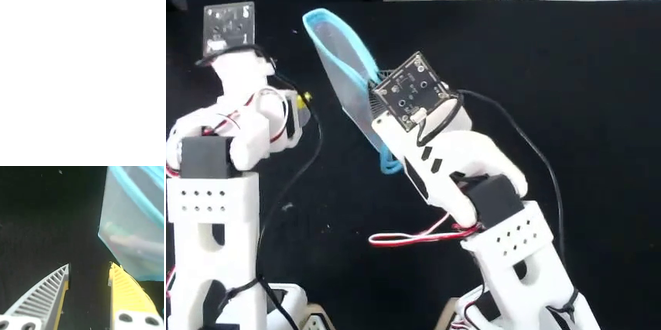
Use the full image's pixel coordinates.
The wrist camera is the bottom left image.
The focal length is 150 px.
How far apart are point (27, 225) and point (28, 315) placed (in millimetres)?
272

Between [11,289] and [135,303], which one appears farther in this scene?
[11,289]

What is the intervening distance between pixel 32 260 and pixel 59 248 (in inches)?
2.24

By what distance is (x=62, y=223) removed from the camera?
0.328 m

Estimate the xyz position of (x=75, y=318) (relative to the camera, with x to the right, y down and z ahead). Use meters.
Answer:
(-0.012, 0.124, 0.277)

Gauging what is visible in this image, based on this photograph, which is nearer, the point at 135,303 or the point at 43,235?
the point at 135,303

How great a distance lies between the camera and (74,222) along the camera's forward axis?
1.083 feet

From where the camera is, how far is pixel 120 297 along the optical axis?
0.093m

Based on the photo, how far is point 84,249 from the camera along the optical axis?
12.35 inches

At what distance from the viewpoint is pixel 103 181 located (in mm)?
363

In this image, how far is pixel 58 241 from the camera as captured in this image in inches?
12.48

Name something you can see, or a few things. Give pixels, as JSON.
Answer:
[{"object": "pouch wall", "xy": [141, 246]}]

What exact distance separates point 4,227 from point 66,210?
0.130m

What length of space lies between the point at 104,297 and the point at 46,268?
0.397ft

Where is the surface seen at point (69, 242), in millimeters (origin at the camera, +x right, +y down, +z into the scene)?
(-25, -12, 317)

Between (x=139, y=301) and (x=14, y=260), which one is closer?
(x=139, y=301)

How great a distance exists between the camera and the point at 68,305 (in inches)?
11.14

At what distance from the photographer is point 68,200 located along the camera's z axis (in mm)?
345
